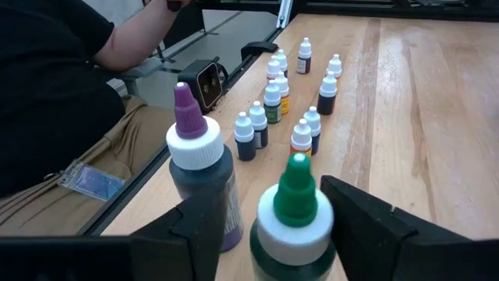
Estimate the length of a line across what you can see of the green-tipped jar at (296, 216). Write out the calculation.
Physical size: about 2.7 cm
Opposite edges: (256, 218), (332, 215)
Size in the image = sqrt((332 - 256)^2 + (218 - 215)^2) = 76 px
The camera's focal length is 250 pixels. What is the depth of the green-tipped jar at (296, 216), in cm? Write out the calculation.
Depth = focal length * physical size / size in the image = 250 * 2.7 / 76 = 8.9 cm
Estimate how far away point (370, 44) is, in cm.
43.3
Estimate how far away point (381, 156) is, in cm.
23.6
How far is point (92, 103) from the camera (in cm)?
59.1
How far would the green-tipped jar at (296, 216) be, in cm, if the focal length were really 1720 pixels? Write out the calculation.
Depth = focal length * physical size / size in the image = 1720 * 2.7 / 76 = 61.1 cm
